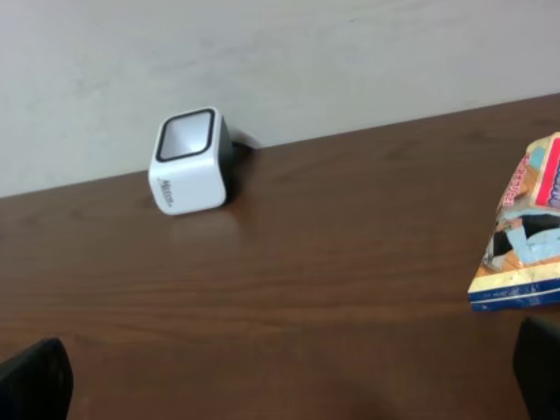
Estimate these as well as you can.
Say the depth of point <356, 147>. No need to be exact. Say it as you would aloud.
Answer: Fifty-seven centimetres.
Compute the depth of point <105, 287> in camera coordinates. No need to be exact. Say it as you would aloud.
Answer: Forty-five centimetres.
Need depth of point <159, 113> from the camera. No need to be exact. Say it as you would aloud.
Answer: Sixty-two centimetres.
distance from camera to point <529, 50>? No need to be exact. Say it as you would aloud.
Answer: Fifty-one centimetres.
depth of point <16, 68>
No need to be exact. Say it as you would aloud.
Answer: Sixty-two centimetres.
What is the distance between the camera and point <491, 128>? No need to be exact. Say it as you would aloud.
Answer: Fifty-two centimetres.
